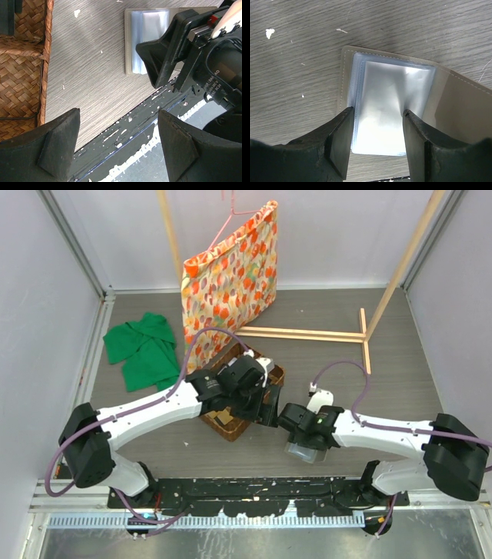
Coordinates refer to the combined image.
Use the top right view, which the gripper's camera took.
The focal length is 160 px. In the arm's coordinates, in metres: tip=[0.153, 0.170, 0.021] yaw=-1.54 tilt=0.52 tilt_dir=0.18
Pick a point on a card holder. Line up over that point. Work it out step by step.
Card holder: at (472, 114)
Where the gripper would land: (379, 108)
Offset right in the picture ≈ 0.064 m
Offset up in the picture ≈ 0.021 m (measured in the arm's xy plane; from this camera angle, the point appears below the landing spot)
Picture right, in the arm's axes = (cos(yaw), sin(yaw)) = (cos(-1.54), sin(-1.54)) = (0.031, -1.000)
Picture up, in the arm's axes = (-sin(yaw), cos(yaw)) = (1.000, 0.031)
Move = offset right × picture right + offset up × picture up = 0.064 × (0.031, -1.000) + 0.021 × (1.000, 0.031) = (0.023, -0.063) m
Goal = tip + move = (0.153, 0.170) + (0.023, -0.063) = (0.176, 0.107) m
Length of the move = √(0.023² + (-0.063)²) = 0.067 m
Lined up already (within 0.02 m)? 0.067 ≥ 0.02, so no
